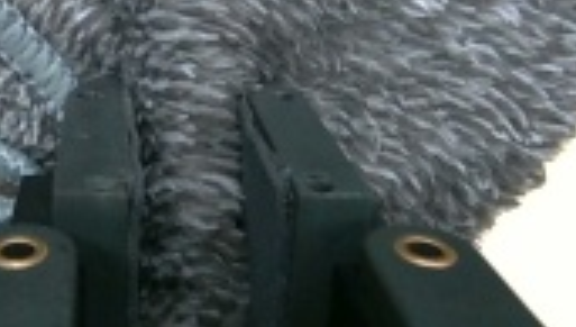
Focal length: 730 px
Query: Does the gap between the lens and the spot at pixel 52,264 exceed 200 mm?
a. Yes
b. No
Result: b.
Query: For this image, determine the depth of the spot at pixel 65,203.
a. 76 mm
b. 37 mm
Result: a.
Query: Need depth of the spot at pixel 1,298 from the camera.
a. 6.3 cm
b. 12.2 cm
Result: a.
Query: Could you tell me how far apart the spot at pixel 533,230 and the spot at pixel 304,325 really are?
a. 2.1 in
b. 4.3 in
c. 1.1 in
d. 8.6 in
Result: d.
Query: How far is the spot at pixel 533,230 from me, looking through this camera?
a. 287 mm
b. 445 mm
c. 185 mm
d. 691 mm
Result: a.
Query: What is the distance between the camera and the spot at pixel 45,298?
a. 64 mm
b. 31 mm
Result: a.
